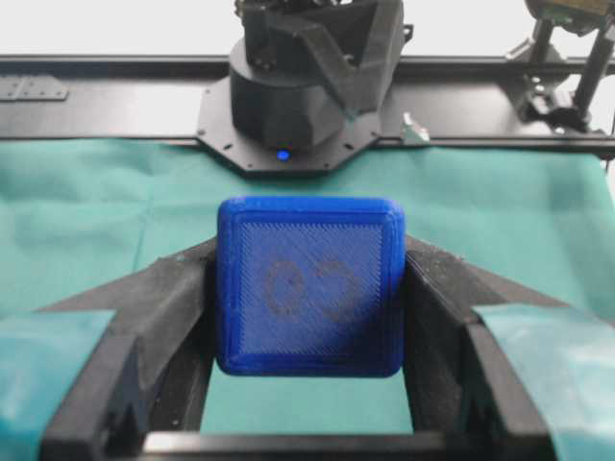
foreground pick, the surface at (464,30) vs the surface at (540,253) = surface at (540,253)
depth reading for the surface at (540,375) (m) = 0.09
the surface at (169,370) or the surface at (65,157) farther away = surface at (65,157)
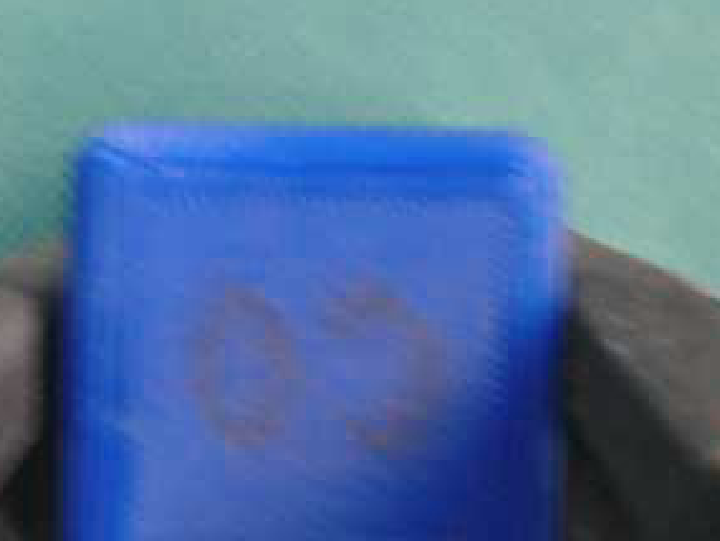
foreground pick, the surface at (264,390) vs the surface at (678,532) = surface at (678,532)
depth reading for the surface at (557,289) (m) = 0.13
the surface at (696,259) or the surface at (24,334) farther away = surface at (696,259)
